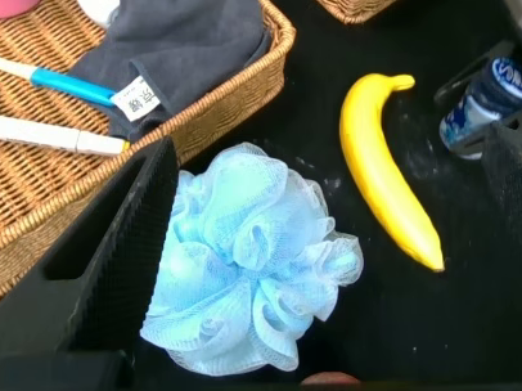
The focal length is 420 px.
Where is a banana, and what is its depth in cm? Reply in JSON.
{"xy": [395, 205], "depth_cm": 32.9}
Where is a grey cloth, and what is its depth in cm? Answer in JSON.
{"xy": [185, 36], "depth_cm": 34.0}
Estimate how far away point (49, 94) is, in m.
0.349
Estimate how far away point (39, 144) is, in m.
0.328
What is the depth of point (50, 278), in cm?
7.6
